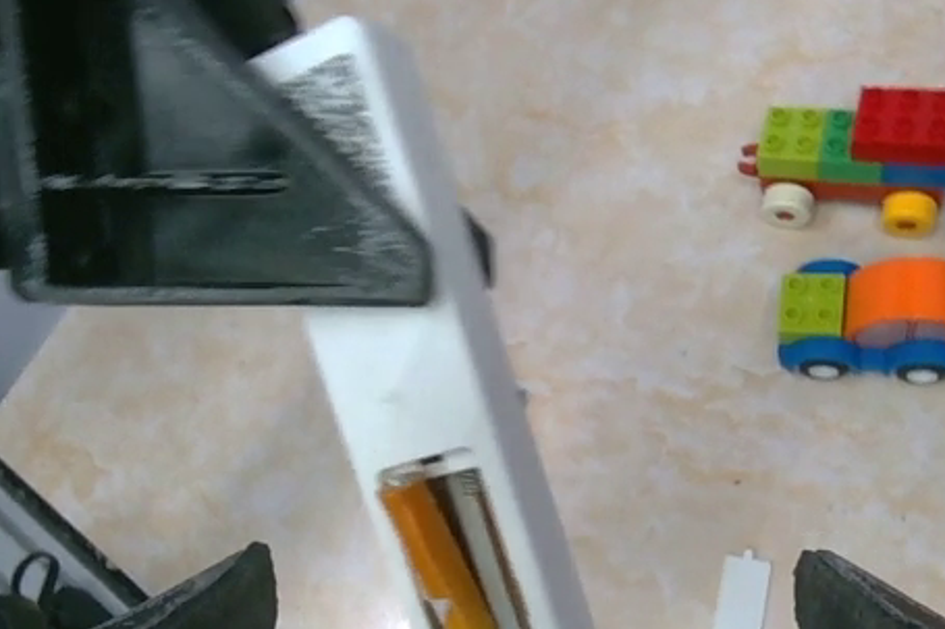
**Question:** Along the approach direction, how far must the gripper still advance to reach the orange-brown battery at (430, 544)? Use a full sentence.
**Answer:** The along-axis distance from the fingertips to the orange-brown battery at (430, 544) works out to 25 millimeters.

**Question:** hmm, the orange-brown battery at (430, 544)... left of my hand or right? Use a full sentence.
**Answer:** Compared with the jaws, the orange-brown battery at (430, 544) is off to the left.

